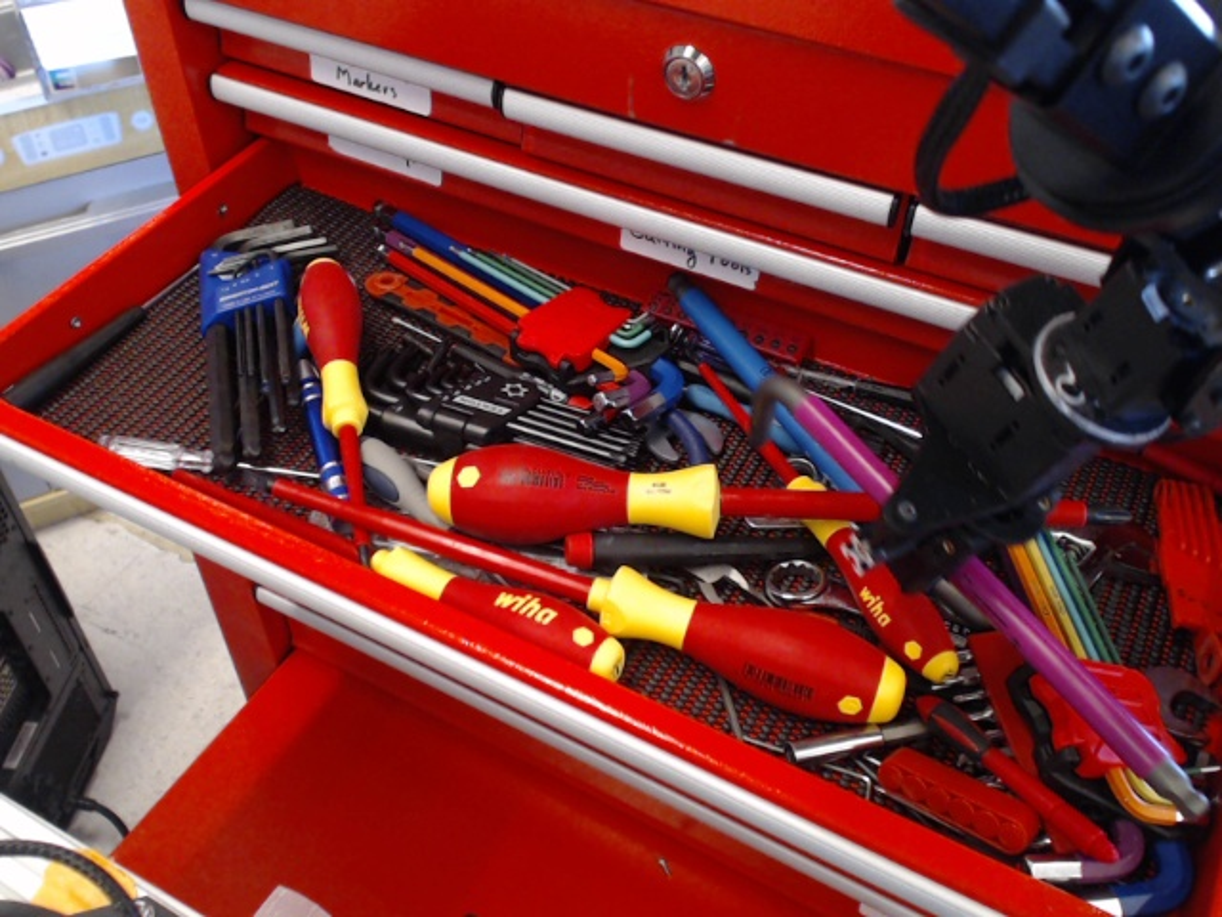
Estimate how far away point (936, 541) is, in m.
0.345
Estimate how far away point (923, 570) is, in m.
0.357
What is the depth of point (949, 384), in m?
0.330
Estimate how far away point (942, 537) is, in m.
0.343
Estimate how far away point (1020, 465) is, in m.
0.318
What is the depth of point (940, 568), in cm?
34.8
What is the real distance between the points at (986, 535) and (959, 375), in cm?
5.0
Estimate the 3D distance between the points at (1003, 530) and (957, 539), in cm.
3.7
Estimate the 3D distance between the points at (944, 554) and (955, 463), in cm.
3.0
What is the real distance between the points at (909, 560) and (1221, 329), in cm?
13.0
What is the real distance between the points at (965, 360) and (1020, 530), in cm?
6.9
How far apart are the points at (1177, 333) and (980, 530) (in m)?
0.093
